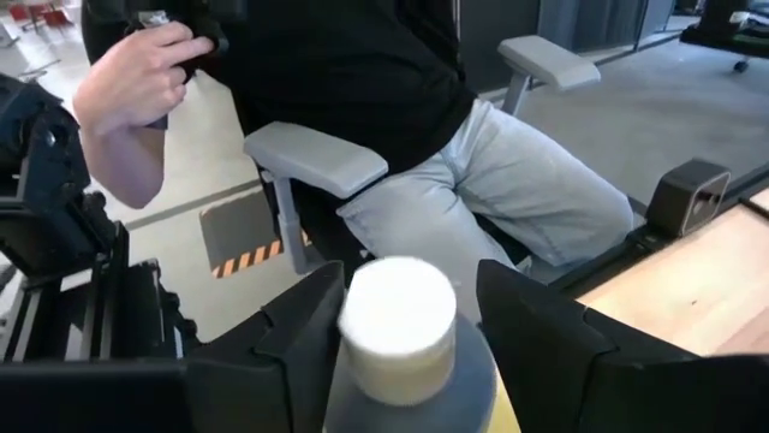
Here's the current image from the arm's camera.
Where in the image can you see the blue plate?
I can't spot any blue plate.
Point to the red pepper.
I can't find the red pepper in this picture.
